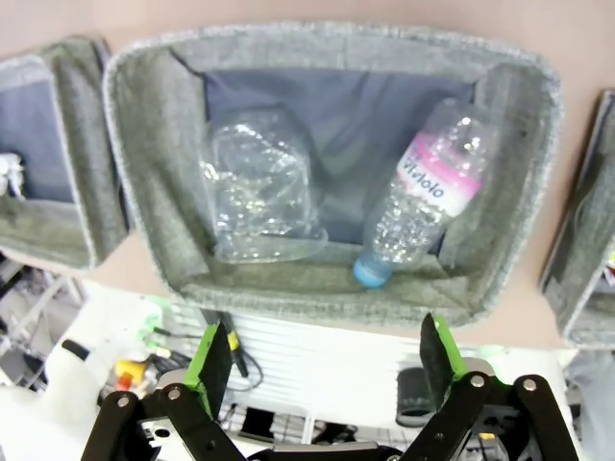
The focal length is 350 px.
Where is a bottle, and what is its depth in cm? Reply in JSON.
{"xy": [436, 180], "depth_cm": 21.8}
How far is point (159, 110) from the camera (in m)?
0.253
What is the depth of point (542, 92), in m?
0.163
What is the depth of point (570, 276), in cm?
24.8
